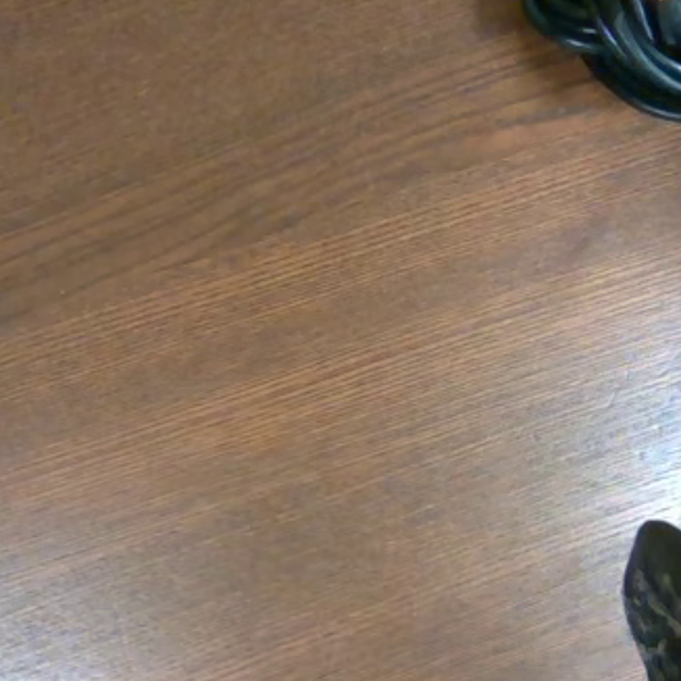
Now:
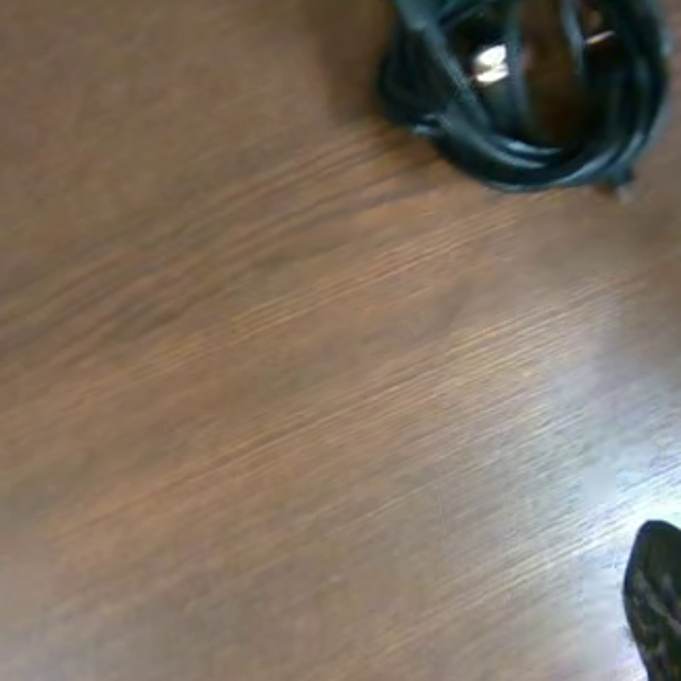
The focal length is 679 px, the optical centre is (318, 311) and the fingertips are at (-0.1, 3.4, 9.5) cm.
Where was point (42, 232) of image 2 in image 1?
[168, 123]
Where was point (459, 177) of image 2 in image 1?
[609, 103]
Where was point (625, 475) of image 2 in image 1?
out of view
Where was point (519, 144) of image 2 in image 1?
out of view
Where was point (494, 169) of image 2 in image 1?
[652, 95]
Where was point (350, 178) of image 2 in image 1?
[492, 93]
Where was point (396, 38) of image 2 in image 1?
out of view
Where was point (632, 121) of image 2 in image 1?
out of view
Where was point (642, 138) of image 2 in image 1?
out of view
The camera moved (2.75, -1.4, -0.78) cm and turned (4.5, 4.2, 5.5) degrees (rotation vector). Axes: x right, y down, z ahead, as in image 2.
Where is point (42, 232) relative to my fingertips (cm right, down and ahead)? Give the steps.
Same point in image 1: (168, 123)
Lens distortion: small
With the camera's turn undone = (168, 123) rotated by (-4.5, -4.2, -5.5) degrees = (103, 194)
Disparity in x = 103 − 42 = 61 px
Pixels from centre = 103 − 318 = -215 px
Depth = (focal length × move right − pixels from centre × move ahead) ÷ disparity = (679 × 2.75 − (-215) × (-0.78)) ÷ 61 = (1867.25 − 167.7) ÷ 61 = 1699.55 ÷ 61 = 27.9 cm
Right of the camera = (x − centre x) × depth ÷ focal length = (42 − 318) × 27.9 ÷ 679 = -11.3 cm
Down from the camera = (y − centre y) × depth ÷ focal length = (232 − 311) × 27.9 ÷ 679 = -3.2 cm
From the fingertips = (right, down, depth) − fingertips = (-11.3, -3.2, 27.9) − (-0.1, 3.4, 9.5) = (-11.2, -6.6, 18.4) cm
Between the fingers? no
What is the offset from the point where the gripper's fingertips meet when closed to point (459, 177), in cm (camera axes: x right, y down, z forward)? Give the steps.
Same point in image 1: (609, 103)
Lens distortion: small
With the camera's turn undone = (609, 103) rotated by (-4.5, -4.2, -5.5) degrees = (529, 142)
Disparity in x = 529 − 459 = 70 px
Pixels from centre = 529 − 318 = 211 px
Depth = (focal length × move right − pixels from centre × move ahead) ÷ disparity = (679 × 2.75 − 211 × (-0.78)) ÷ 70 = (1867.25 − (-164.58)) ÷ 70 = 2031.83 ÷ 70 = 29.0 cm
Right of the camera = (x − centre x) × depth ÷ focal length = (459 − 318) × 29.0 ÷ 679 = 6.0 cm
Down from the camera = (y − centre y) × depth ÷ focal length = (177 − 311) × 29.0 ÷ 679 = -5.7 cm
From the fingertips = (right, down, depth) − fingertips = (6.0, -5.7, 29.0) − (-0.1, 3.4, 9.5) = (6.1, -9.1, 19.5) cm
Between the fingers? no
